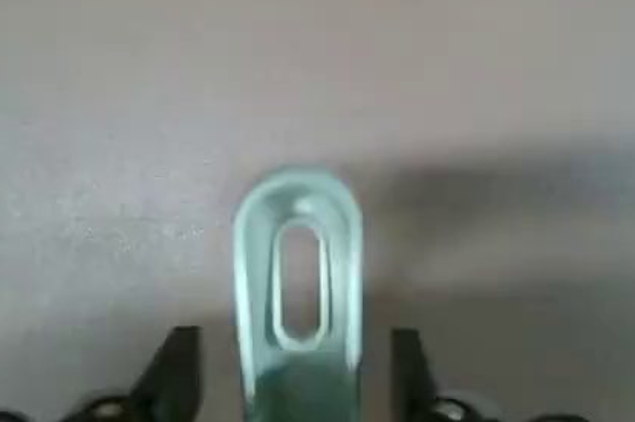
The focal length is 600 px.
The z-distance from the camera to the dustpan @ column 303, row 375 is 15.1 cm.
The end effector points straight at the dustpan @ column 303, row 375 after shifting 0.2 cm to the right and 0.3 cm down.
